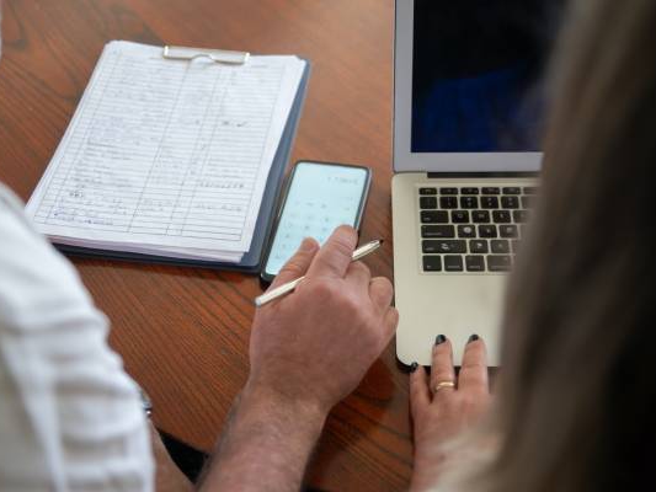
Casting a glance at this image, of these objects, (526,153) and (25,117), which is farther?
(25,117)

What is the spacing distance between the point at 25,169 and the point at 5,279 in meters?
0.50

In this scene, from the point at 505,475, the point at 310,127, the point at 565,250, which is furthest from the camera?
the point at 310,127

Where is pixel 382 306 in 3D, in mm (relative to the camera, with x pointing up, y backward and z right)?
(-55, -675, 49)

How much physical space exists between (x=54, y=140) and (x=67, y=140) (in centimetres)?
2

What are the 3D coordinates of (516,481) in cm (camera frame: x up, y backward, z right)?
(-12, -37, 9)

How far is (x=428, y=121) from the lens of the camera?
730 mm

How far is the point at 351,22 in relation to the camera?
3.27 feet

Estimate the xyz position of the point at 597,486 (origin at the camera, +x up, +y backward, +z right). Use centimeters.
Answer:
(-11, -35, 13)

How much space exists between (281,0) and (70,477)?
78cm

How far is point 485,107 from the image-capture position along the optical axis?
0.72 metres

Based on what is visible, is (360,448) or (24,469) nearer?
(24,469)

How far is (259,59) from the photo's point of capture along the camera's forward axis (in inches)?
36.8

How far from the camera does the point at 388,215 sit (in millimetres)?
780

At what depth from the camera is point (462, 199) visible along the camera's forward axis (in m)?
0.76

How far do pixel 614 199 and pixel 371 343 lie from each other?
15.3 inches

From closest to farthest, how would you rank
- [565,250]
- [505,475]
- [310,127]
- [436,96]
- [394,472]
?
[565,250], [505,475], [394,472], [436,96], [310,127]

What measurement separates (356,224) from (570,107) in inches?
18.2

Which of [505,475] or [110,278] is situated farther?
[110,278]

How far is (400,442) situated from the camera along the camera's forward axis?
623 mm

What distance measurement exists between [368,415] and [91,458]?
276 mm

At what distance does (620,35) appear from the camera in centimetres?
27

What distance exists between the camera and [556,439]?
13.5 inches
